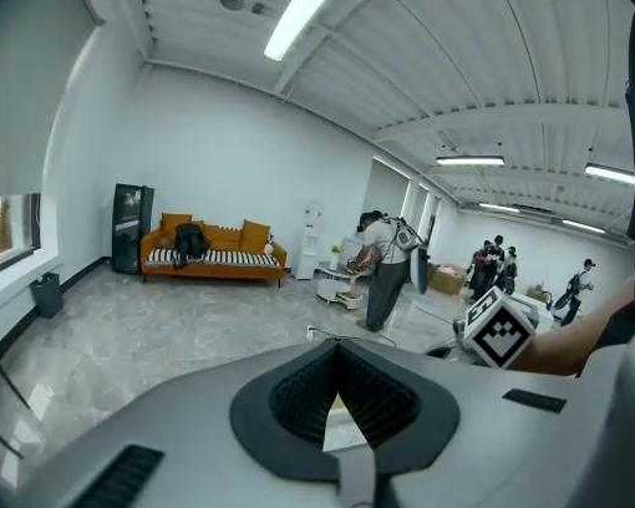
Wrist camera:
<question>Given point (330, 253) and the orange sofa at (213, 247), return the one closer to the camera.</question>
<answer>The orange sofa at (213, 247)</answer>
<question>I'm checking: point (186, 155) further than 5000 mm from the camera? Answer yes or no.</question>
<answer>No</answer>
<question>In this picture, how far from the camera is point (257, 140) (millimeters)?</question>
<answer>2550 mm</answer>
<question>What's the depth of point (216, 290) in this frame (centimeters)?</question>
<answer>214.8 cm</answer>
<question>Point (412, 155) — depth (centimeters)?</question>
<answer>373.0 cm</answer>
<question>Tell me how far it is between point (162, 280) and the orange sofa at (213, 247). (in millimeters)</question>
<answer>792 mm</answer>
